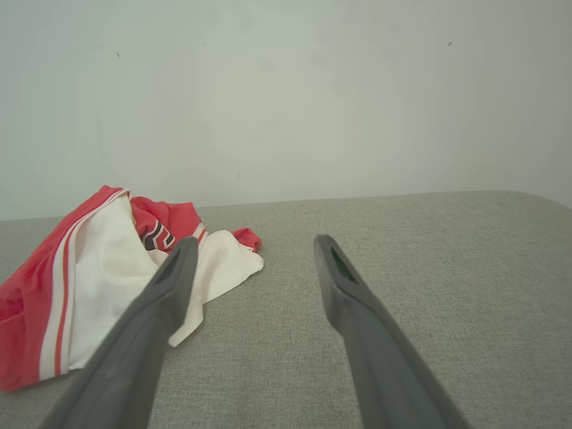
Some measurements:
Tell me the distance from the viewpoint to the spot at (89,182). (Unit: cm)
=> 61.1 cm.
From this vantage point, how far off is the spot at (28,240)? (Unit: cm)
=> 38.2 cm.
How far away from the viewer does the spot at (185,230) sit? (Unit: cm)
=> 28.1 cm.
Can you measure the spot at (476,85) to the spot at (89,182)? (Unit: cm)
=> 76.4 cm.
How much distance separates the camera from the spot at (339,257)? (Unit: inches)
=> 3.8 in.
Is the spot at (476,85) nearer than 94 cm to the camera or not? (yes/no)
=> Yes.
